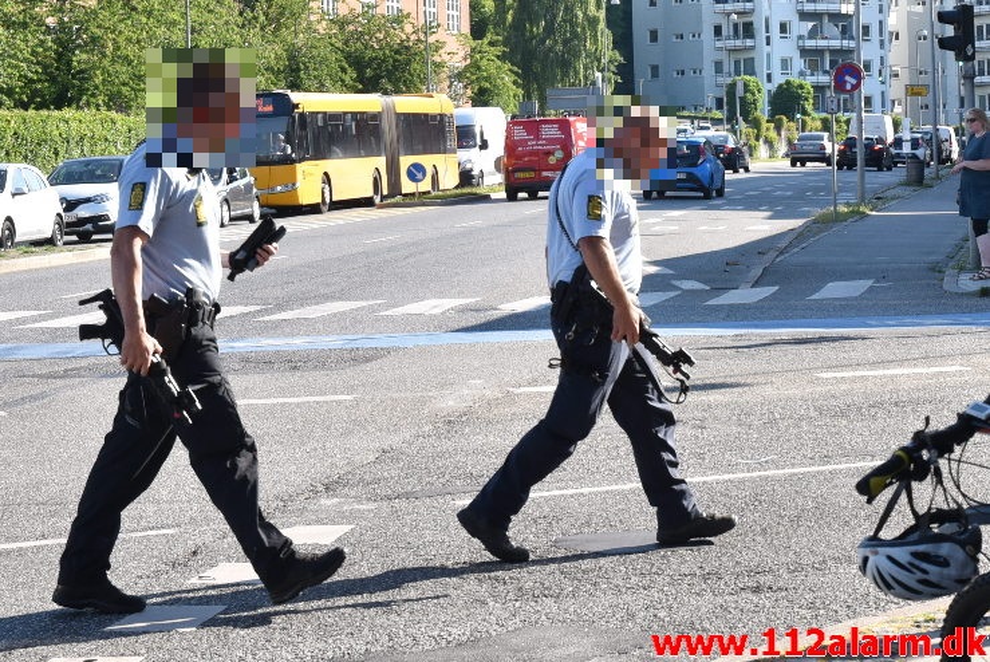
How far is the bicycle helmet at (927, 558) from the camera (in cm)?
420.7
